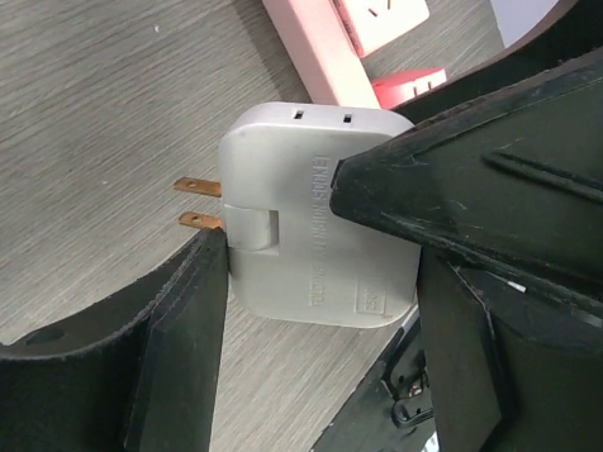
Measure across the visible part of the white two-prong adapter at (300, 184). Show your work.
Actual size ≈ 6.3 cm
Edge pixels: (290, 319), (306, 104)
Size in the image = √((306 - 290)² + (319 - 104)²) = 216 px
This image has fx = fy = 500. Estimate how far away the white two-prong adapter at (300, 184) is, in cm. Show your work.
Depth = focal length · actual size / size in the image = 500 · 6.3 / 216 = 14.6 cm
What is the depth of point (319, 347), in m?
0.357
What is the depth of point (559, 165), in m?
0.108
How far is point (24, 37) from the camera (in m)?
0.233
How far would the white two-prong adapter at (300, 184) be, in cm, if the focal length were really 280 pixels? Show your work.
Depth = focal length · actual size / size in the image = 280 · 6.3 / 216 = 8.2 cm
